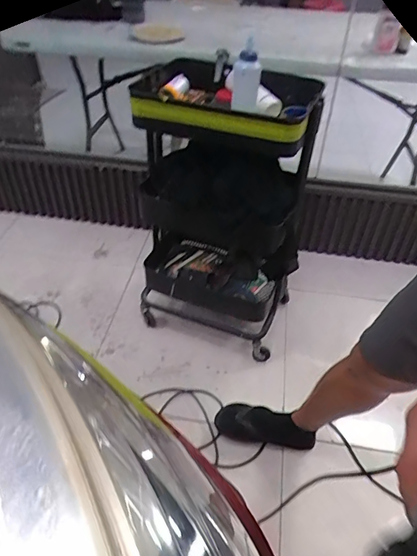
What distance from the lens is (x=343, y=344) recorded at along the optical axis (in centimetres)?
141.7

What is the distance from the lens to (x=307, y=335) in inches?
57.13

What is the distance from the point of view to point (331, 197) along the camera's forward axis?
5.386 feet

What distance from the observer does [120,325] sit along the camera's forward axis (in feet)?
4.88

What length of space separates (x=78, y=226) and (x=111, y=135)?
1.909ft

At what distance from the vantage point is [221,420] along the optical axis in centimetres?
116.4

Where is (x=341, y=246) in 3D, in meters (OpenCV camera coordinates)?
(0.554, -0.130, 1.780)

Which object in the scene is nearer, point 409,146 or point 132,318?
point 132,318

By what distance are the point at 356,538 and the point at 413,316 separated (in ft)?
2.02

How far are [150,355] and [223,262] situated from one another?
0.39m

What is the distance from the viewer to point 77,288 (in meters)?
1.61

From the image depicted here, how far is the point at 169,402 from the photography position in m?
1.26

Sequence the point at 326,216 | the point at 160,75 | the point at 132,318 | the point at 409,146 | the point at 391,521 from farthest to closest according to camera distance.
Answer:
1. the point at 409,146
2. the point at 326,216
3. the point at 132,318
4. the point at 160,75
5. the point at 391,521

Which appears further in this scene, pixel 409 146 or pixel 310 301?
pixel 409 146

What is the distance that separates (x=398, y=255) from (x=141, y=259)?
3.444 ft

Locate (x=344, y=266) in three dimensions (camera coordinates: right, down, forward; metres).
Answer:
(0.575, -0.048, 1.806)

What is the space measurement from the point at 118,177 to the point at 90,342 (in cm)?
68.8

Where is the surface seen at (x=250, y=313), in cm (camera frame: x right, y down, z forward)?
(13.3, 11.4, 136.2)

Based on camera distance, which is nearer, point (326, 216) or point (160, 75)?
point (160, 75)

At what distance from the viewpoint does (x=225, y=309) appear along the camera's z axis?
1370 mm

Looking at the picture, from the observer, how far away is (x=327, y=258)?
1.81 metres

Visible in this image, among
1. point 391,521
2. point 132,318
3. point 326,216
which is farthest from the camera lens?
point 326,216

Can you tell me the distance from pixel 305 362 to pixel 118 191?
100.7 centimetres
